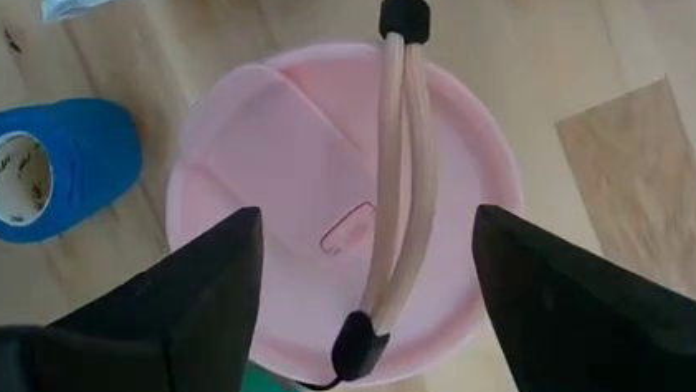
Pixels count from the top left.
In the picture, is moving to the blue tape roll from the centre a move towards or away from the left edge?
Towards
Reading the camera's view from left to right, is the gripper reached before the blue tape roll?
No
